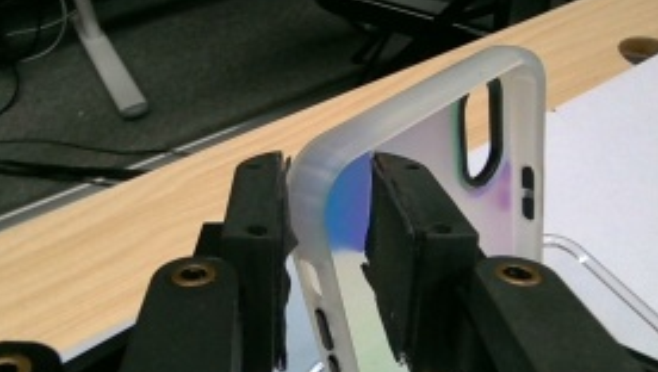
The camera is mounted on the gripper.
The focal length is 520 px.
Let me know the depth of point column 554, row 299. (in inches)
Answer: 2.8 in.
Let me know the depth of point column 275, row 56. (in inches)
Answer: 58.1 in.
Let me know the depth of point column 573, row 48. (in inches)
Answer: 16.3 in.
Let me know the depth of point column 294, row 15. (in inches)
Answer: 63.8 in.
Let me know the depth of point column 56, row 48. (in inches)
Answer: 57.1 in.
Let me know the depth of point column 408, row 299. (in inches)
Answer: 3.2 in.
